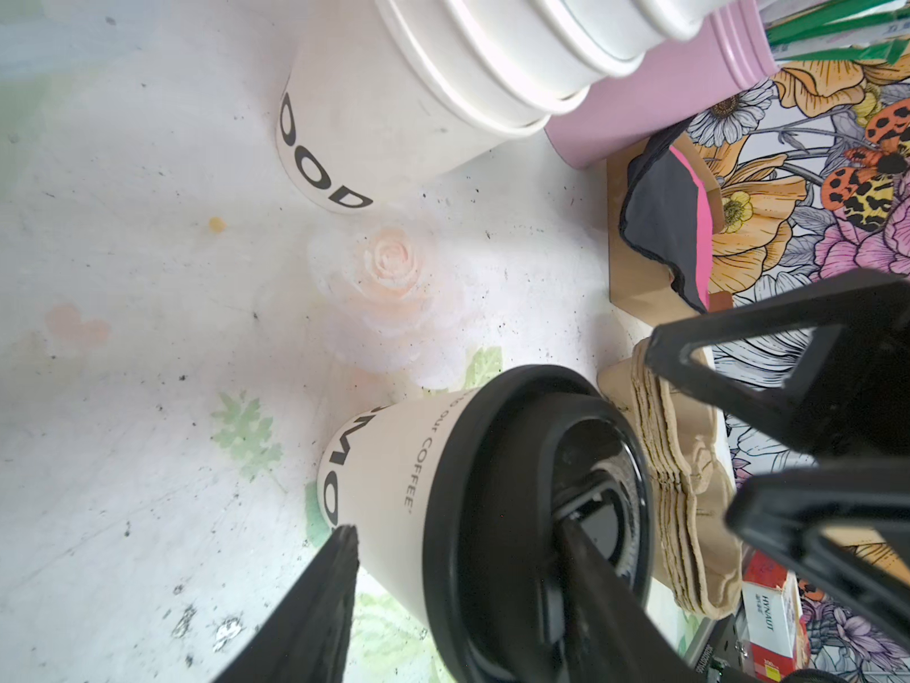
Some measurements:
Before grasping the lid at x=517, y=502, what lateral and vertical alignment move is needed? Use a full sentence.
To line the gripper up with the lid at x=517, y=502, it should move 1.4 centimetres to the right and 1.0 centimetres up.
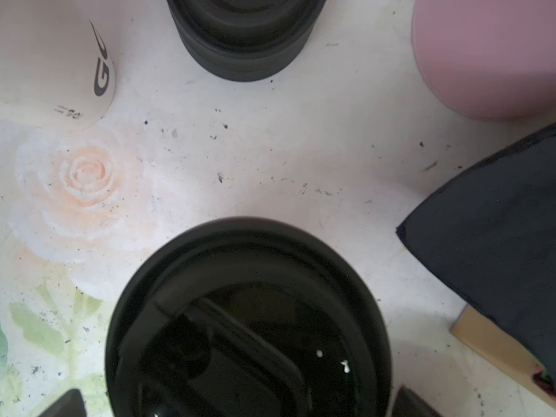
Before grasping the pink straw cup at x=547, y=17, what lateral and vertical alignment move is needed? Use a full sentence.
To line the gripper up with the pink straw cup at x=547, y=17, it should move 11.6 centimetres to the right and 10.1 centimetres up.
